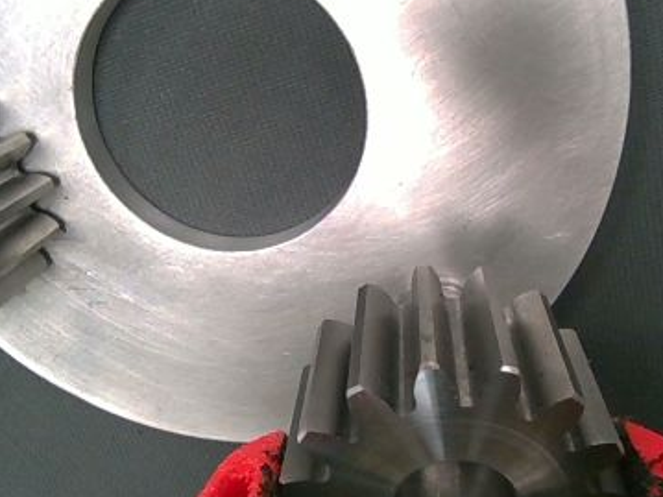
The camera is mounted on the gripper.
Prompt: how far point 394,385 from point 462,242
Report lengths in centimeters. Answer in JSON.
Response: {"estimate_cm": 4.9}

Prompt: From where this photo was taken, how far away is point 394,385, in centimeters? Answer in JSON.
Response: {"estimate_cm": 8.3}

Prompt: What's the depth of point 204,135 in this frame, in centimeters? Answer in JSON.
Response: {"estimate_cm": 13.1}

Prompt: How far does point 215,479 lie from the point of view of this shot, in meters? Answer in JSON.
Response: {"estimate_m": 0.084}

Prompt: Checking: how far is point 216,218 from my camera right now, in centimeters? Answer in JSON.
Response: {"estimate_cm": 13.7}

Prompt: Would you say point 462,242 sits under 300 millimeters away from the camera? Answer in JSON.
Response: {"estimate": true}

